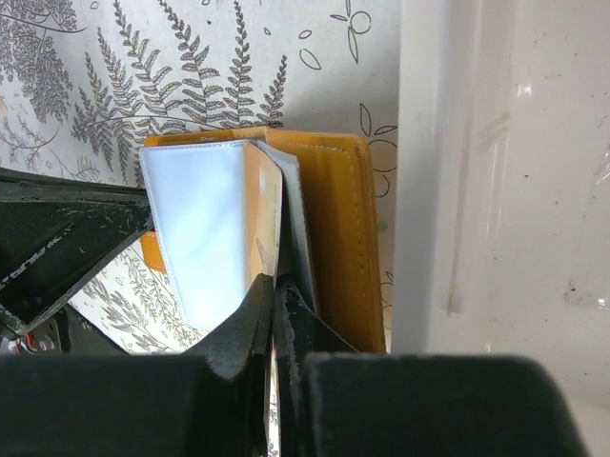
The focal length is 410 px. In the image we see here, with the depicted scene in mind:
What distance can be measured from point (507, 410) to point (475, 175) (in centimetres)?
10.4

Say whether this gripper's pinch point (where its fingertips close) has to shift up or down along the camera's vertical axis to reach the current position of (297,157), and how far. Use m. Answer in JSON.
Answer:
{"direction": "up", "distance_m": 0.042}

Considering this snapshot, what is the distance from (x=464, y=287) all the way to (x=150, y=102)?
0.157 metres

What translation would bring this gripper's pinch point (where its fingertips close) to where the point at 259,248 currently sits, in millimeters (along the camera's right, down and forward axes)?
(-6, -13, 7)

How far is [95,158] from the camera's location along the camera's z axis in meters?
0.230

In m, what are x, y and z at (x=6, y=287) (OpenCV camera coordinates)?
(-0.126, 0.025, 0.164)

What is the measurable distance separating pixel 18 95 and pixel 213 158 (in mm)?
180

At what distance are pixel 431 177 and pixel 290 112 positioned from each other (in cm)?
9.3

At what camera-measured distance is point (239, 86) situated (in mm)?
160

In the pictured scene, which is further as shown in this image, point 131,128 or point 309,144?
point 131,128

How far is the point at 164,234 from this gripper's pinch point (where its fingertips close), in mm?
72

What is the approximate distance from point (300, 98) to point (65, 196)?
111 millimetres

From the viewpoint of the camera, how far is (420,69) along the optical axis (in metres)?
0.064

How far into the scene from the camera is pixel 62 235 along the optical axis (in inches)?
6.98

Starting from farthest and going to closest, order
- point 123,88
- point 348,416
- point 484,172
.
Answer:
point 123,88, point 484,172, point 348,416

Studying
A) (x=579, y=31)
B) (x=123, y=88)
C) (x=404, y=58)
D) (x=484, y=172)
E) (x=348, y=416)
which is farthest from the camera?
(x=123, y=88)

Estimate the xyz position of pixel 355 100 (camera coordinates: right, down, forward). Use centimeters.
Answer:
(1.6, -4.2, 13.7)

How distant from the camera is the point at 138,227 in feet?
0.640

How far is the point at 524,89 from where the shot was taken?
11.1 cm

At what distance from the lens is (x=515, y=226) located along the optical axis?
4.86 inches

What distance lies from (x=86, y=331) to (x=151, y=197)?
0.619 ft

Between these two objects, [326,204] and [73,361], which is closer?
[73,361]

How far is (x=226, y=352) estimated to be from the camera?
77 mm

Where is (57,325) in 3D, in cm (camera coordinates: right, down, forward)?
(-20.6, 8.0, 32.7)

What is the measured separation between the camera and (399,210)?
0.074 metres

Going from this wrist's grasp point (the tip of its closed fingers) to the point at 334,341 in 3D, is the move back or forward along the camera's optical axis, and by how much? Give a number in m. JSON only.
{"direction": "back", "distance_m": 0.062}

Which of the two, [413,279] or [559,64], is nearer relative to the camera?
[413,279]
